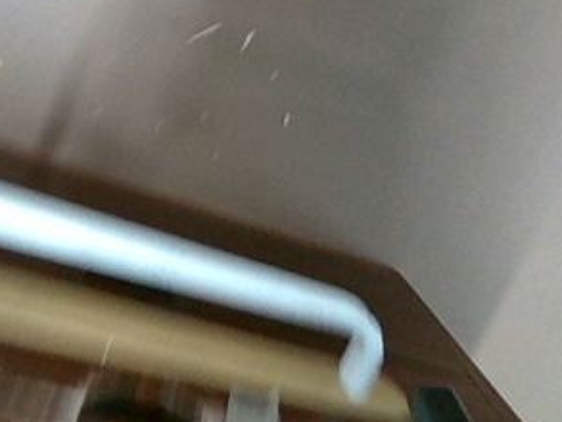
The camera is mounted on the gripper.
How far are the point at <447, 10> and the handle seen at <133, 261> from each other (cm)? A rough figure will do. 24 cm
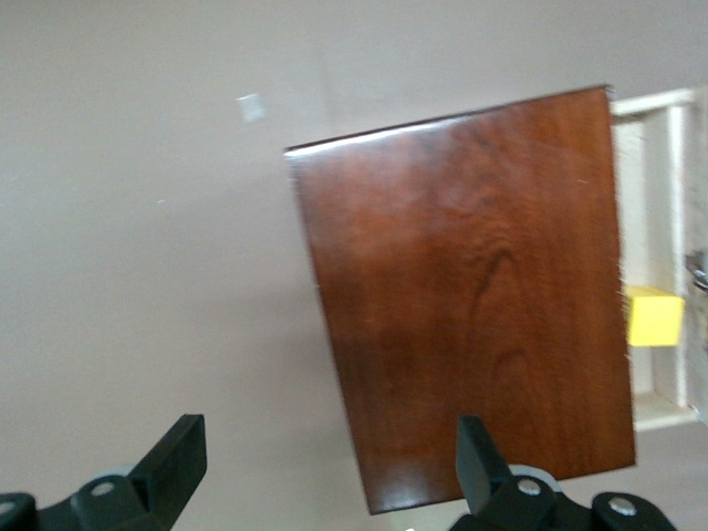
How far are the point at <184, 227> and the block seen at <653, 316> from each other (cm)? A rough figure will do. 54 cm
